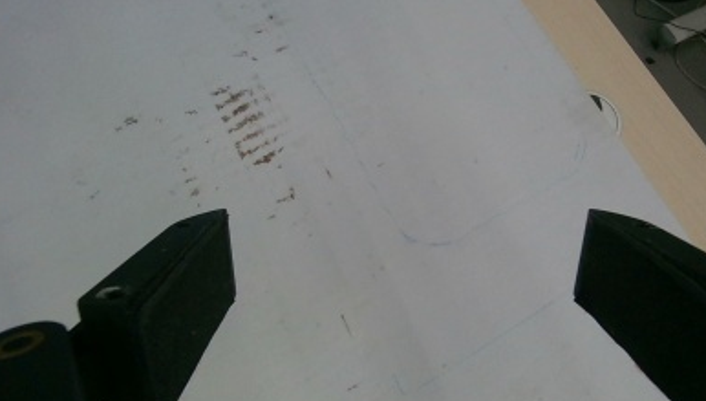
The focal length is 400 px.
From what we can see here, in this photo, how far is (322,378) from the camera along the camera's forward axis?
0.843 ft

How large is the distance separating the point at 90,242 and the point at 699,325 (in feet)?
1.03

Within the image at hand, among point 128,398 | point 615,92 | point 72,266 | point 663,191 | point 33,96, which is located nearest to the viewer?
point 128,398

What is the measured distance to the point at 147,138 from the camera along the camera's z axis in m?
0.29

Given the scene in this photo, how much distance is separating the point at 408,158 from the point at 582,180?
14.0 cm

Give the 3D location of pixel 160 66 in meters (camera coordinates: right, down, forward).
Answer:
(-0.148, -0.103, 0.310)

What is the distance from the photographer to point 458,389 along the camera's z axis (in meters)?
0.26

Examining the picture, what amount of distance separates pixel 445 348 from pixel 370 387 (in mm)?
56

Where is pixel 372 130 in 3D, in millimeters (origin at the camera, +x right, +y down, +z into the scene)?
(15, -53, 305)

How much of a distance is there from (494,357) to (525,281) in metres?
0.06

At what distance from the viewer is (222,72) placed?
31.2cm

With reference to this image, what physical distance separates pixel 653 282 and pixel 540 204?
0.798 feet

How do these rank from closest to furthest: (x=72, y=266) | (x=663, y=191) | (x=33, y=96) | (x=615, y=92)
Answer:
(x=72, y=266) < (x=33, y=96) < (x=663, y=191) < (x=615, y=92)

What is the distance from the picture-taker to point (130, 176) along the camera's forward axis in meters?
0.28

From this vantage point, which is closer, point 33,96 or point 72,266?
point 72,266

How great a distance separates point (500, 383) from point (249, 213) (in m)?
0.21

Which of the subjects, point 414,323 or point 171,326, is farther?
point 414,323

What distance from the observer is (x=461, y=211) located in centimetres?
29.3

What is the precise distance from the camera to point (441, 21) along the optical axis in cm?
33.8

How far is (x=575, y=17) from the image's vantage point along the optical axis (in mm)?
363

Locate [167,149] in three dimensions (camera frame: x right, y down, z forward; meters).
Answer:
(-0.134, -0.037, 0.292)

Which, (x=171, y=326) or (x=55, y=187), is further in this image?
(x=55, y=187)

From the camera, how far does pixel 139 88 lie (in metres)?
0.30
